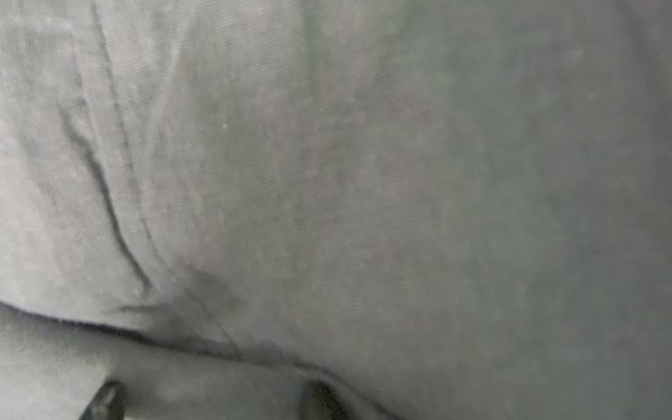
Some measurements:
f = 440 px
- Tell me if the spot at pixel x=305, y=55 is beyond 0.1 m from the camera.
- no
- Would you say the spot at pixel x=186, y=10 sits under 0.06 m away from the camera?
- no
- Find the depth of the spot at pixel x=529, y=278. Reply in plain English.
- I'd estimate 0.093 m.
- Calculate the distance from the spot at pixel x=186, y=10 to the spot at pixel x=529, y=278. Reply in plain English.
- I get 0.080 m.
